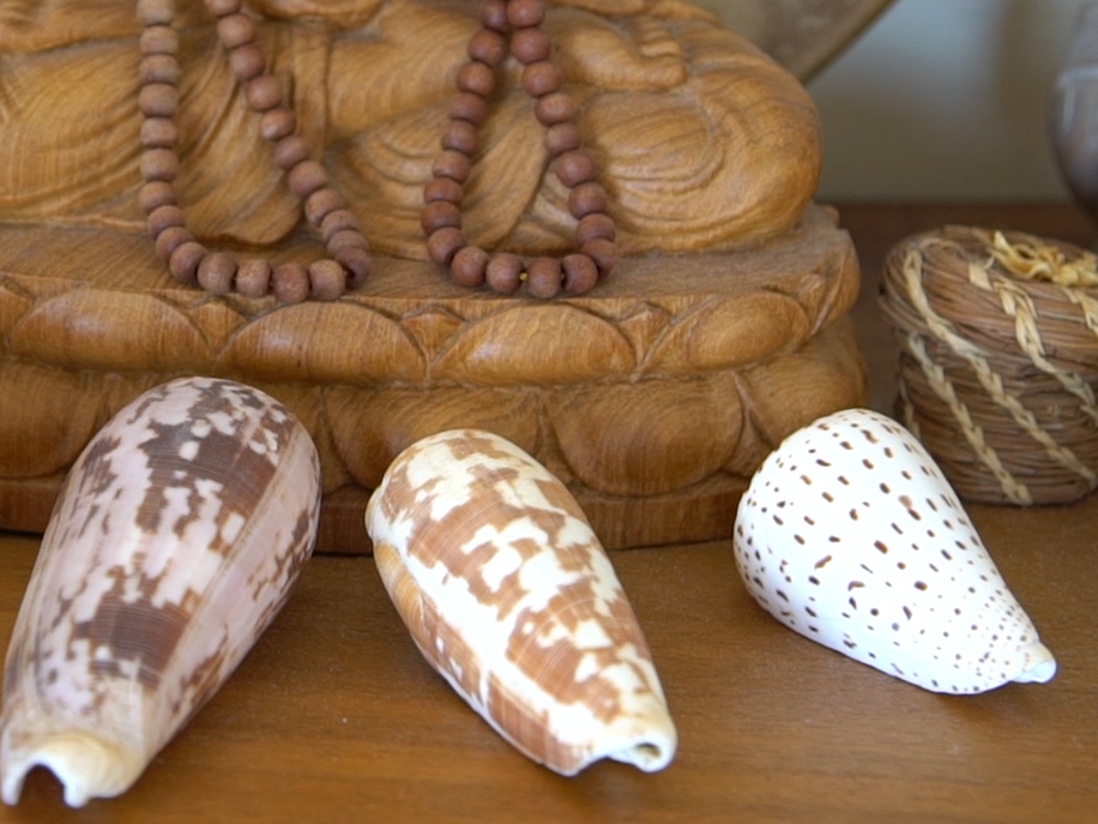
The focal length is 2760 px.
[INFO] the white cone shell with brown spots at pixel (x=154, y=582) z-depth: 56.9 centimetres
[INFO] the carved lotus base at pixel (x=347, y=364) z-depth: 64.8 centimetres
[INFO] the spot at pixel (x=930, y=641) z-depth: 58.5 centimetres
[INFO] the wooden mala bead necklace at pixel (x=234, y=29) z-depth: 68.8 centimetres
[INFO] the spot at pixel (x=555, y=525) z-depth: 58.5 centimetres
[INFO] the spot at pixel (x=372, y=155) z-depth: 69.7 centimetres
